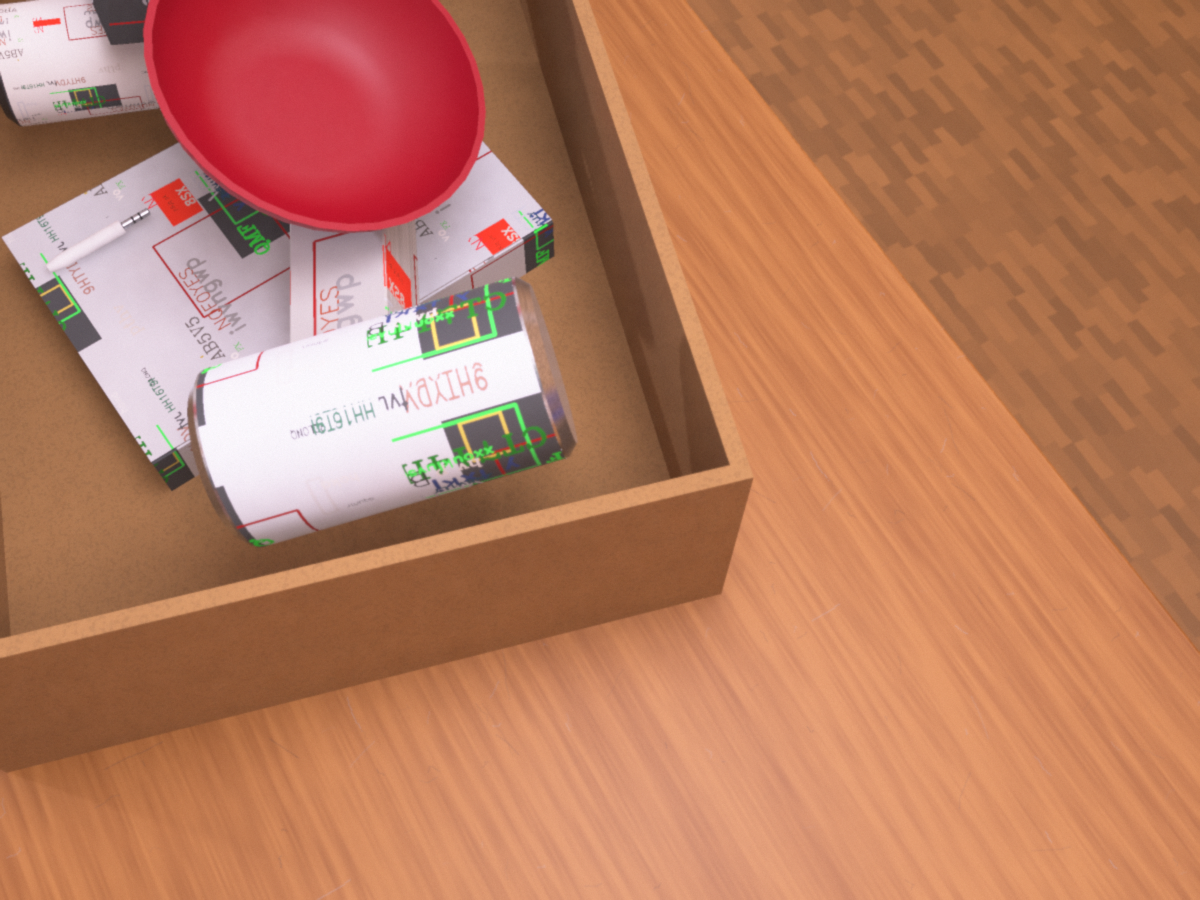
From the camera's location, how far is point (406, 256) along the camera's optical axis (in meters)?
0.564

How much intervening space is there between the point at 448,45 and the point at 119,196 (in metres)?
0.176

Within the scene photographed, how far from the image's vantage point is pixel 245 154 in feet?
1.740

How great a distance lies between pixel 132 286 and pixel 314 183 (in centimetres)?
11.1

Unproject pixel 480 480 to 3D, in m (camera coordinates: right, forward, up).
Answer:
(-0.041, 0.454, -0.011)

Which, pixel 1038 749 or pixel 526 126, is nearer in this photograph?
pixel 1038 749

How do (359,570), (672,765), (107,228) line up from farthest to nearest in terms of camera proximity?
(107,228) > (672,765) > (359,570)

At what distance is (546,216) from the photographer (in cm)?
60.9

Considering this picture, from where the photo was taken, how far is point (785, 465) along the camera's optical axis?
1.935 feet

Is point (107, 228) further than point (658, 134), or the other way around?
point (658, 134)

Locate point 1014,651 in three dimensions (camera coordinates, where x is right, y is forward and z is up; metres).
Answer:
(0.175, 0.553, -0.085)

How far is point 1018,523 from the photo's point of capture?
1.899ft

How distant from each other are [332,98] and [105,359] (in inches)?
5.94

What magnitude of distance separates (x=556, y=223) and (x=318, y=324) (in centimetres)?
15.7

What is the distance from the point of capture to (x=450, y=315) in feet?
1.438

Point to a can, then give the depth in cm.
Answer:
(380,414), 43.0 cm

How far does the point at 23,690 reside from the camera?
1.489 ft

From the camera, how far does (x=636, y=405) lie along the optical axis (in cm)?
59.9
